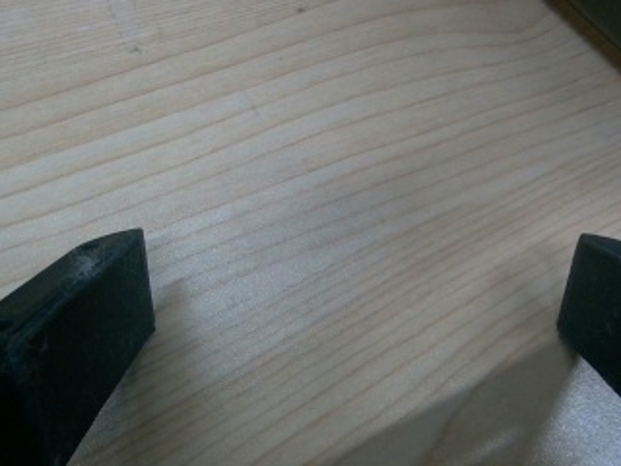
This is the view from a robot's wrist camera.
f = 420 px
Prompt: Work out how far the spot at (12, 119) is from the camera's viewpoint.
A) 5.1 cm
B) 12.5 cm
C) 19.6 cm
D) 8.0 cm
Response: B) 12.5 cm

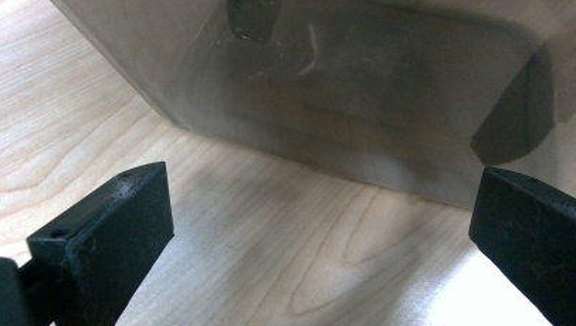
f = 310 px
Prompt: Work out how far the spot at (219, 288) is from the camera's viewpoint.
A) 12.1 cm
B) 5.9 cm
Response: A) 12.1 cm

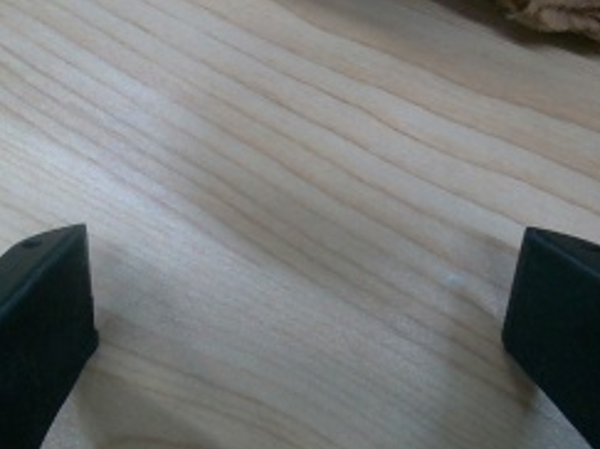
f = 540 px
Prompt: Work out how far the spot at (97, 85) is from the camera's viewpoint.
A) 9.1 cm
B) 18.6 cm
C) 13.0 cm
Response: C) 13.0 cm

